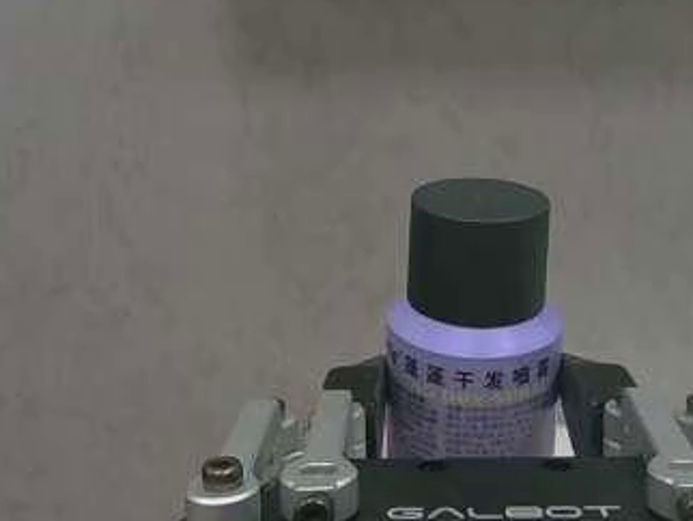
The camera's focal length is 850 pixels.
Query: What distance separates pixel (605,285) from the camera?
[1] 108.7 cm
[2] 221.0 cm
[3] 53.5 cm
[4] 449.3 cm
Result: [3]
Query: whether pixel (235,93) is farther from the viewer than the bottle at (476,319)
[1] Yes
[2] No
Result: [1]
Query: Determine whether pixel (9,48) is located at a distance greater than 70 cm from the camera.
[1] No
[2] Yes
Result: [1]
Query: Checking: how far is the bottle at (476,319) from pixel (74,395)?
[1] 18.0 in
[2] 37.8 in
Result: [1]
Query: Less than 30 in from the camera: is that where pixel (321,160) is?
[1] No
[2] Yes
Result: [2]
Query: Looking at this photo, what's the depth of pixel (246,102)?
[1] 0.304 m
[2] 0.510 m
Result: [2]
